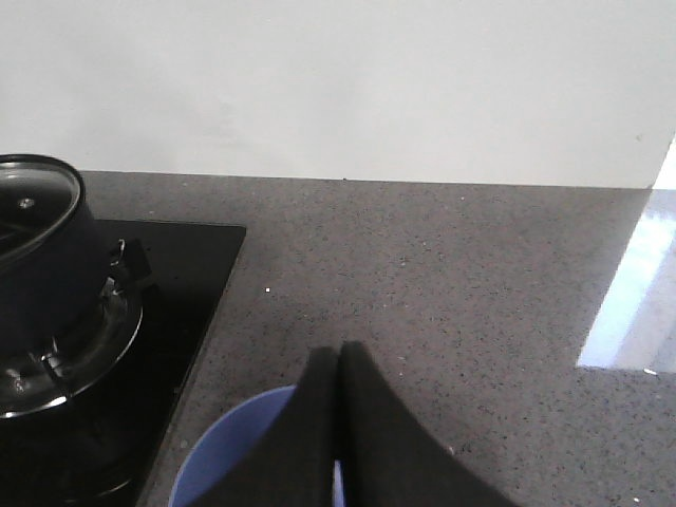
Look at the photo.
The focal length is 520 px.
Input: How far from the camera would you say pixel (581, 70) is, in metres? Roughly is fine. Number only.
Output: 0.53
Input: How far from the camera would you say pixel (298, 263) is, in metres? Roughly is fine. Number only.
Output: 0.55
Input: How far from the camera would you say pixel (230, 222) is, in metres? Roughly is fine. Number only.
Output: 0.61
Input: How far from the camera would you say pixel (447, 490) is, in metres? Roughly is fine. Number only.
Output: 0.06
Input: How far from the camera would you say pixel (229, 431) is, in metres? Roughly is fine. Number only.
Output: 0.34
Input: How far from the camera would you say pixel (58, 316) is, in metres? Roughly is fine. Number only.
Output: 0.40
